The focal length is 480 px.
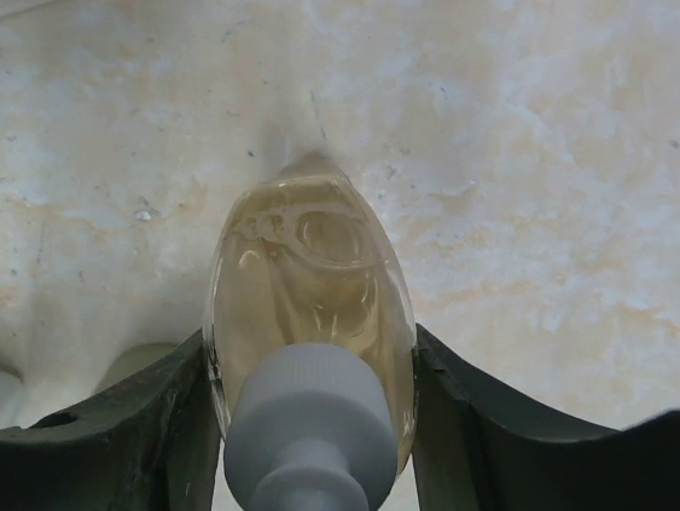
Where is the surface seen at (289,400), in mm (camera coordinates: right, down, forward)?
(-10, 28, 91)

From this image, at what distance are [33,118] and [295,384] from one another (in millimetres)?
209

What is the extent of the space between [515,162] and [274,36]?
141mm

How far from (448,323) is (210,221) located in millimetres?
148

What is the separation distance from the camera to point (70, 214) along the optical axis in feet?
0.774

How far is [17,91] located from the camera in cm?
21.8

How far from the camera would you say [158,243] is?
0.246 metres

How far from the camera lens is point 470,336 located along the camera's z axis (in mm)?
285

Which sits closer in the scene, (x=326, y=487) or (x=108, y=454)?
(x=108, y=454)

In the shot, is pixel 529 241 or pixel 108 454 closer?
pixel 108 454

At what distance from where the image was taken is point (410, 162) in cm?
25.2

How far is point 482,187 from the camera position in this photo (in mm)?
261

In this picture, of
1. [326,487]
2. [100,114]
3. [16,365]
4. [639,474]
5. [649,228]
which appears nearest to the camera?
[639,474]

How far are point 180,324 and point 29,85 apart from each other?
13.7 cm

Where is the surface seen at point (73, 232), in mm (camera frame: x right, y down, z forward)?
(-137, -12, 238)

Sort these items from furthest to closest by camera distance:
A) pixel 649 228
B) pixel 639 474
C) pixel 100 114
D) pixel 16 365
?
pixel 649 228 → pixel 16 365 → pixel 100 114 → pixel 639 474

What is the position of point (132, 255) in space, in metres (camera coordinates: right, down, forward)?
(-0.109, 0.000, 0.245)

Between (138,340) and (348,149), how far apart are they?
0.507 feet

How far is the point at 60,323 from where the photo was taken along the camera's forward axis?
0.820 ft

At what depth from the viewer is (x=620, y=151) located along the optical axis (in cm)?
26.6

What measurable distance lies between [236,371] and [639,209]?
26.3cm

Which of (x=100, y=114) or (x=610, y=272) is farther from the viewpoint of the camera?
(x=610, y=272)

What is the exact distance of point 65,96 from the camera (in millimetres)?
221
